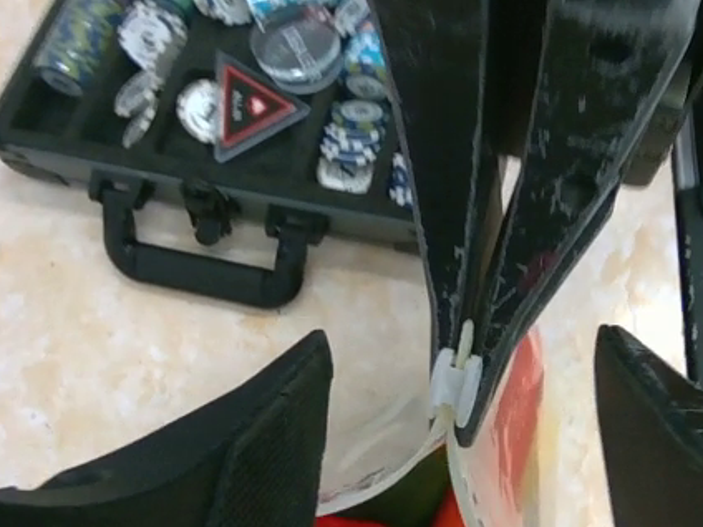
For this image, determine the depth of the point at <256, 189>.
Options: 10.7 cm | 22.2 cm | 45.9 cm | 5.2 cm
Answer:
45.9 cm
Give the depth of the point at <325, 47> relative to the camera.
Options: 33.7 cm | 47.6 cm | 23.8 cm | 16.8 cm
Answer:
47.6 cm
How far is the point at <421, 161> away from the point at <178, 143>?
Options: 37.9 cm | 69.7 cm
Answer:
37.9 cm
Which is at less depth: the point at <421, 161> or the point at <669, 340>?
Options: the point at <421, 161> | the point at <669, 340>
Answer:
the point at <421, 161>
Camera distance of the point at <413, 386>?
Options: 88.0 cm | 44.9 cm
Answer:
44.9 cm
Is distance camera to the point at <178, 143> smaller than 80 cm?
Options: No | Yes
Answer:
Yes
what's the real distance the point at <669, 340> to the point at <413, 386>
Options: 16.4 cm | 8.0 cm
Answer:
16.4 cm
